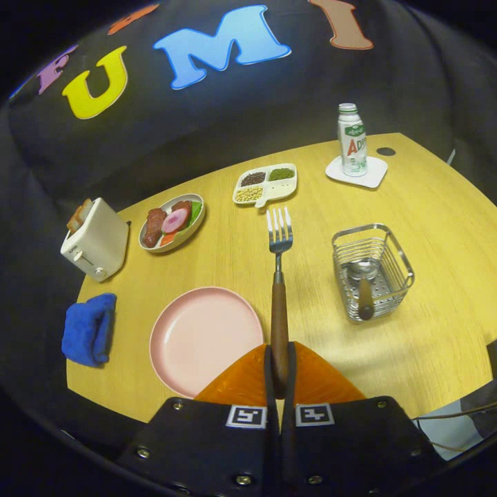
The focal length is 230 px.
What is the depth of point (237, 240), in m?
0.435
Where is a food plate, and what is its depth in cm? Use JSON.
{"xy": [277, 188], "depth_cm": 49.7}
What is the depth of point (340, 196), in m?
0.443
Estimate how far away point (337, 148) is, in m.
0.581
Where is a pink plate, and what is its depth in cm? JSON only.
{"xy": [207, 328], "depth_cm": 31.6}
